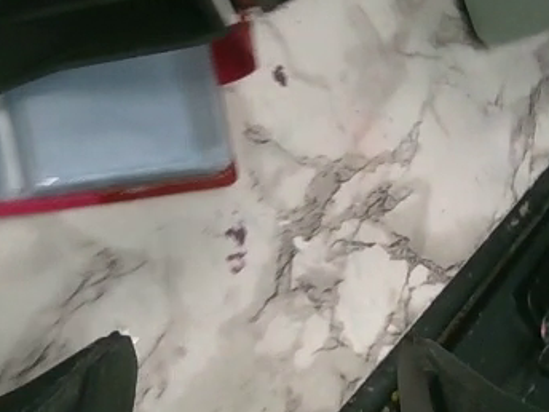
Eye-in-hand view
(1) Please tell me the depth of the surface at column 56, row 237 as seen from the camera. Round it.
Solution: The depth of the surface at column 56, row 237 is 21 cm.
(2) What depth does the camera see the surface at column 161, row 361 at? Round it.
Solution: The distance between the camera and the surface at column 161, row 361 comes out to 23 cm.
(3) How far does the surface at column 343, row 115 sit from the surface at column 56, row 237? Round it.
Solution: The distance of the surface at column 56, row 237 from the surface at column 343, row 115 is about 16 cm.
